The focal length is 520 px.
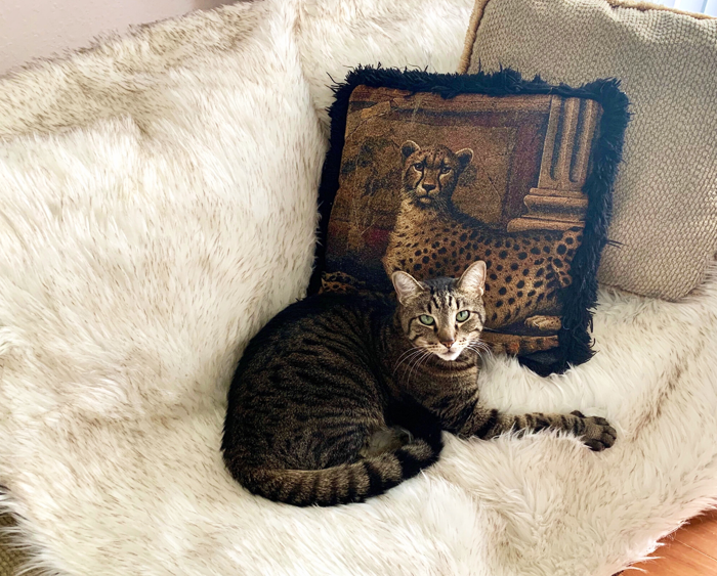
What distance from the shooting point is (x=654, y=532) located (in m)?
0.80

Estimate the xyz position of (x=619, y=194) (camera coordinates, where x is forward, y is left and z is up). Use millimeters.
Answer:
(958, -480, 172)

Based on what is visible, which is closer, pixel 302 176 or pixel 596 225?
pixel 596 225

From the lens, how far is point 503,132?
941mm

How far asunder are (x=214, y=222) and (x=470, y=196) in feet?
1.57

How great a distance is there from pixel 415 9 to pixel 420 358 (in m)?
0.77

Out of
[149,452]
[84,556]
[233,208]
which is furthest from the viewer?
[233,208]

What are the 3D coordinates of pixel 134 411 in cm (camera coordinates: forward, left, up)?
(86, 37, -21)

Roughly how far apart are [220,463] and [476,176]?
2.22 ft

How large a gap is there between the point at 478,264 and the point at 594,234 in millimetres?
214

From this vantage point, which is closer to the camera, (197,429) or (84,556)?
(84,556)

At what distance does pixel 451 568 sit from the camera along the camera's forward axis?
0.72 meters

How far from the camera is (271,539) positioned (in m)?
0.74

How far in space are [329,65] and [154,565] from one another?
3.21 feet

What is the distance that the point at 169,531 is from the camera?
0.75 m

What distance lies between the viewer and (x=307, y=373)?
3.09 ft

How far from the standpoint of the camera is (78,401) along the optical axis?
810mm

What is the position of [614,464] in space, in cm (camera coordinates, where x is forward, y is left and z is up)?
(84, -41, -29)

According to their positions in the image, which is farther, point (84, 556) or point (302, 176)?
point (302, 176)

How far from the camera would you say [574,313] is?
93 centimetres

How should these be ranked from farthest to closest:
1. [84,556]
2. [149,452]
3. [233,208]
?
[233,208] > [149,452] > [84,556]

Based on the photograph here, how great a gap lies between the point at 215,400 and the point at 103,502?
0.26 metres

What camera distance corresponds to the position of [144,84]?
3.50 ft
